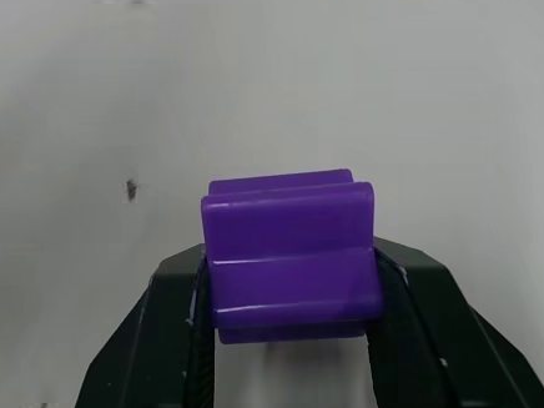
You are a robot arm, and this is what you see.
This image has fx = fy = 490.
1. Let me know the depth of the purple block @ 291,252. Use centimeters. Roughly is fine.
Roughly 8 cm from the viewpoint.
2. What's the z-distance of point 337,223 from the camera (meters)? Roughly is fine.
0.08 m.
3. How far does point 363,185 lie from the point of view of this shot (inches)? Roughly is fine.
Point 363,185 sits about 3 in away.
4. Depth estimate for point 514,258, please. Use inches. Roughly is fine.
Roughly 5 in.
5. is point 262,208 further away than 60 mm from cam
Yep
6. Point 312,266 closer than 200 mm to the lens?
Yep
